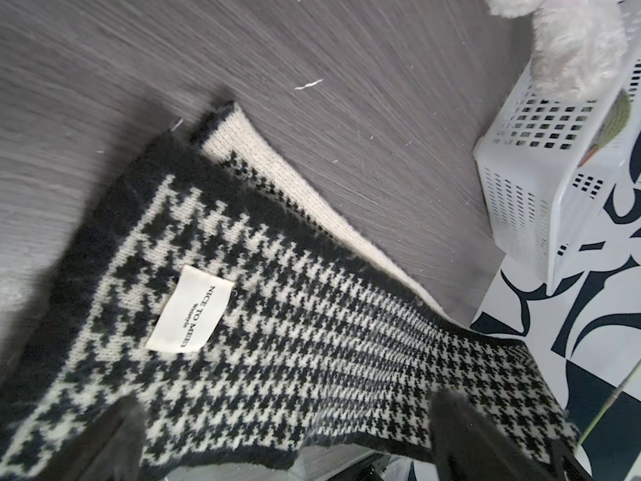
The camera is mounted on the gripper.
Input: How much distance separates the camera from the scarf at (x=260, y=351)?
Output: 25.1 cm
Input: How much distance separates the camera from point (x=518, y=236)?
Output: 51.3 cm
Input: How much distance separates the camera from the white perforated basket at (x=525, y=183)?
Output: 38.8 cm
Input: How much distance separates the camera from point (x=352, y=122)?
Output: 25.4 cm
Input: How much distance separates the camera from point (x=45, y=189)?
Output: 12.9 cm
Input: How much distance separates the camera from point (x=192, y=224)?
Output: 17.4 cm
